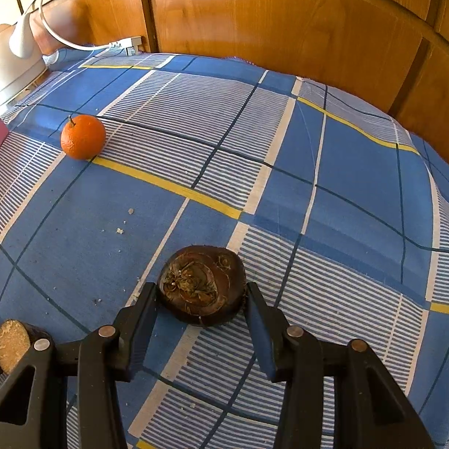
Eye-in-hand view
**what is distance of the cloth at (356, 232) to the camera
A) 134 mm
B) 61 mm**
A

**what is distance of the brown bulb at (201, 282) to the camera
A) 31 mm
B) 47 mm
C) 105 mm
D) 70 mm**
C

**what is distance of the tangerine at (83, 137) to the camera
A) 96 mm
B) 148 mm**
B

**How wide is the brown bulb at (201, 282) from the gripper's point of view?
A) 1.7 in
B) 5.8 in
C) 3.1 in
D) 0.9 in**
A

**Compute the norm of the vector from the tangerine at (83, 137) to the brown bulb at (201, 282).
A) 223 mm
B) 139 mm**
B

